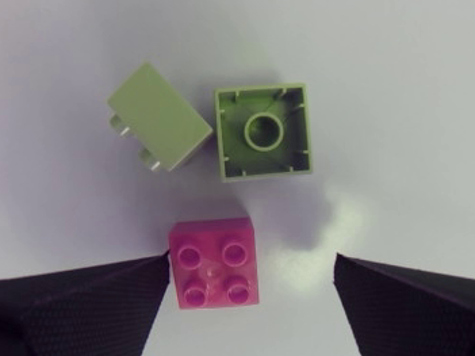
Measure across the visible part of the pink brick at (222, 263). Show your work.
Real size ≈ 3.0 cm
Edge pixels: (172, 267), (254, 261)
Size in the image = √((254 - 172)² + (267 - 261)²) = 82 px
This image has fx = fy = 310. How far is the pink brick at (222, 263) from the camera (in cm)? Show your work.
Distance from the camera = focal length × real size / size in the image = 310 × 3.0 / 82 = 11.3 cm
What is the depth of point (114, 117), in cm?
9.1
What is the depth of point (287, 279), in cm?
13.2
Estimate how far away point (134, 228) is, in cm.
12.4
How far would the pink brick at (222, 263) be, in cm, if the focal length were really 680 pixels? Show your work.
Distance from the camera = focal length × real size / size in the image = 680 × 3.0 / 82 = 24.9 cm
